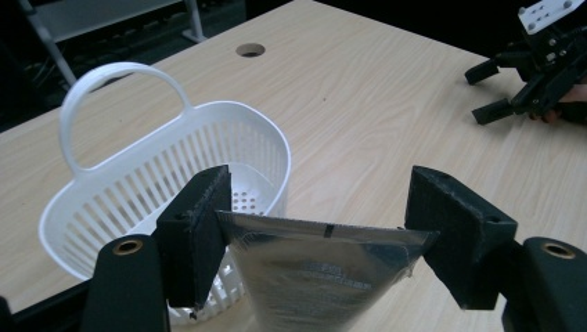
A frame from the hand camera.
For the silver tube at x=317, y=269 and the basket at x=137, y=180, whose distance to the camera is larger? The basket.
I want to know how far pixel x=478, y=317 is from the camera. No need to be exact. About 24 cm.
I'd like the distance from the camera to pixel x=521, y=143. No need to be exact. About 38 cm.
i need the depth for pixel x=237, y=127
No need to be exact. About 26 cm.
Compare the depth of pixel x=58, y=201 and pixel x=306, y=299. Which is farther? Pixel x=58, y=201.
